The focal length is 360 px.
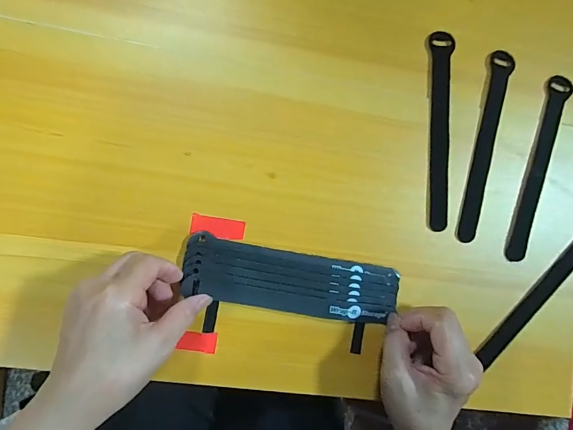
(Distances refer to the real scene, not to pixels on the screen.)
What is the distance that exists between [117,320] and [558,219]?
41.4 centimetres

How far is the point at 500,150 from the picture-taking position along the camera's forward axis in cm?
36.6

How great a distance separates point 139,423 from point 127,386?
23.4 centimetres

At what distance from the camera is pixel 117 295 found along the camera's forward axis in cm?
24.4

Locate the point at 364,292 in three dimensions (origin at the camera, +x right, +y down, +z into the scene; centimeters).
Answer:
(7.2, 7.3, 34.1)

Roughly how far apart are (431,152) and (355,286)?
0.151 m

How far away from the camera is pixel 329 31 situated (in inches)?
14.49

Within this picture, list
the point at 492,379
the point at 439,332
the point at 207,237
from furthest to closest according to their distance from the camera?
the point at 492,379 > the point at 207,237 > the point at 439,332

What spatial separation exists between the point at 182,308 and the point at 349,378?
0.170 m

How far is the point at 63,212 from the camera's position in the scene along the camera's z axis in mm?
314

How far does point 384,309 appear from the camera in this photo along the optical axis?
344mm

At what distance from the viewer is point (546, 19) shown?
381 mm

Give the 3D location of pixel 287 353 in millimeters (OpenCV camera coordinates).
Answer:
(0, 130, 340)

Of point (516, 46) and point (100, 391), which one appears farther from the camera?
point (516, 46)

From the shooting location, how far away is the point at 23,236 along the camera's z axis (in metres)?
0.307

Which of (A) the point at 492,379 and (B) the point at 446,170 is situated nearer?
(B) the point at 446,170

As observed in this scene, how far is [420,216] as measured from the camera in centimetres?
36.0

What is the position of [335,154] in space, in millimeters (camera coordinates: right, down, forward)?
(48, -59, 358)

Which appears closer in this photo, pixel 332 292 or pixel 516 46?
pixel 332 292

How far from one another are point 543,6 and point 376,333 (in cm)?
37.7

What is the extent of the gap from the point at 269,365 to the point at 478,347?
201 mm

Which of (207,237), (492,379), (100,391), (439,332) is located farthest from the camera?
(492,379)

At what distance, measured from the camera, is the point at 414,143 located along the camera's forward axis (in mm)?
359
